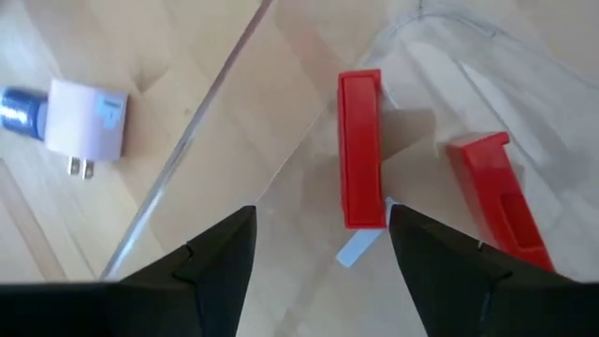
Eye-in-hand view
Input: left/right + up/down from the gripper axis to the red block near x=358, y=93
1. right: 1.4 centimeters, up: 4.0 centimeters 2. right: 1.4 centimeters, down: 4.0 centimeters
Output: 1.
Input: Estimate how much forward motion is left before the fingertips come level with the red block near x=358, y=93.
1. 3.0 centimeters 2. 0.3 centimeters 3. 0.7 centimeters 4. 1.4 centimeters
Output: 1.
